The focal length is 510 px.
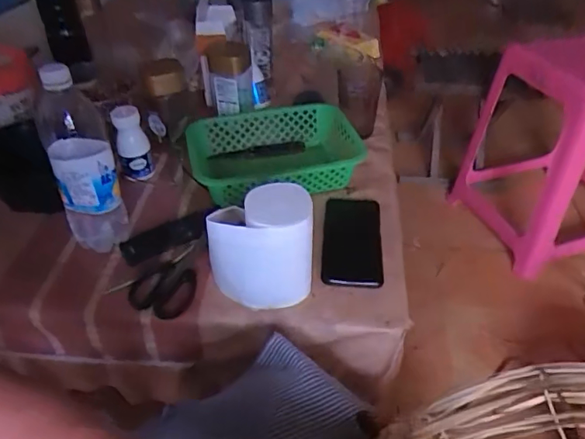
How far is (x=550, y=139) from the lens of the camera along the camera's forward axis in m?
1.475

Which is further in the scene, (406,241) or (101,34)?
(406,241)

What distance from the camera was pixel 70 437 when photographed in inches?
11.18

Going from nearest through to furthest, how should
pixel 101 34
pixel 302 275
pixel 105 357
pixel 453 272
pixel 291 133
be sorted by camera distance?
pixel 302 275
pixel 105 357
pixel 291 133
pixel 101 34
pixel 453 272

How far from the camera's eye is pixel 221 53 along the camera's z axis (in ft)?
2.650

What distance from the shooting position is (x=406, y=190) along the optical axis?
1.476 meters

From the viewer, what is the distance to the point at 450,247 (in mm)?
1235

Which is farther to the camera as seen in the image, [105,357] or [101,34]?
[101,34]

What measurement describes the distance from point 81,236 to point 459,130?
3.475ft

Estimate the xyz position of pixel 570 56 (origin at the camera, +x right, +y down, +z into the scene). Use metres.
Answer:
(0.628, -0.369, 1.155)

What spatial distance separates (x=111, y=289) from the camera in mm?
615

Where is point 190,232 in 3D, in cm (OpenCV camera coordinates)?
(-13.5, 1.7, 67.6)

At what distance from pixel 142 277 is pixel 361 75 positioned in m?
0.469

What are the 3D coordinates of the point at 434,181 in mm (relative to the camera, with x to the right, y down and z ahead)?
(403, -107, 1454)

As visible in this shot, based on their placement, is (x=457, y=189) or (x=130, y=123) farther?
(x=457, y=189)

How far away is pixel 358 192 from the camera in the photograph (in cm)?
75.9

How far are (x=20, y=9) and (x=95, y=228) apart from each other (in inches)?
31.65

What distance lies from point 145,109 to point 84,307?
1.115 feet

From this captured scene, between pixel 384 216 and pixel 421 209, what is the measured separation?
26.40 inches

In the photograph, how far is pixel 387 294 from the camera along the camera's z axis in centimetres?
60.3

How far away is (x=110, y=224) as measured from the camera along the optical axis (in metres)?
0.709

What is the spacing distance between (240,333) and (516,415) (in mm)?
353

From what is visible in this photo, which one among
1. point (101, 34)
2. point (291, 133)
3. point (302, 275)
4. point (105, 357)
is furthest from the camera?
point (101, 34)
